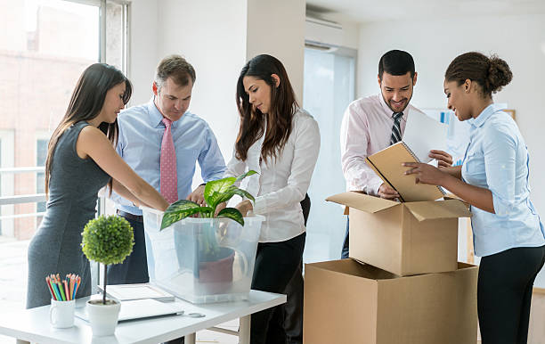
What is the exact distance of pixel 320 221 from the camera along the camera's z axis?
17.8ft

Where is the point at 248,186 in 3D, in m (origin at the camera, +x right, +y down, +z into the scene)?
(-0.09, 0.06, 2.22)

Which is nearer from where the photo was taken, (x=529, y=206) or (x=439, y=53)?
(x=529, y=206)

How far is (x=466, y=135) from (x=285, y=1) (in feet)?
8.37

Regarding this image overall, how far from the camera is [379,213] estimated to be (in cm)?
200

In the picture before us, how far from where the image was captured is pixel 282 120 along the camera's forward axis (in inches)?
85.0

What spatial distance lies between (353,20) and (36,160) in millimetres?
3344

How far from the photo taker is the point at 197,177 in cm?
359

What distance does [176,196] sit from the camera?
8.23 ft

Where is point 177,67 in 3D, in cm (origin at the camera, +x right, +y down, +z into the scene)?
(-39, -43, 236)

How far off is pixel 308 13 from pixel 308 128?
314 centimetres

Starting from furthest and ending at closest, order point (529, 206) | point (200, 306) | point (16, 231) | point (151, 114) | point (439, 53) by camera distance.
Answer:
point (439, 53) > point (16, 231) > point (151, 114) > point (529, 206) > point (200, 306)

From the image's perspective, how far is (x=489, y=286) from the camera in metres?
1.84

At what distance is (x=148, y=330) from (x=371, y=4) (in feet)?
13.1

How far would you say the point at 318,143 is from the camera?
2.17 meters

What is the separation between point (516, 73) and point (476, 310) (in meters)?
3.50

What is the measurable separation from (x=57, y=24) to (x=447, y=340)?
8.87 feet

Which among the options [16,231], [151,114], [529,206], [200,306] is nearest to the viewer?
[200,306]

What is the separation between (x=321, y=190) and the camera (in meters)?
5.43

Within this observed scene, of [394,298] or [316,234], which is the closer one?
[394,298]

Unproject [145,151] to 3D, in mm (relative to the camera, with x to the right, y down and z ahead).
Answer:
(-546, -90, 2465)

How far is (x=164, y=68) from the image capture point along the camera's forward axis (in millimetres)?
2371
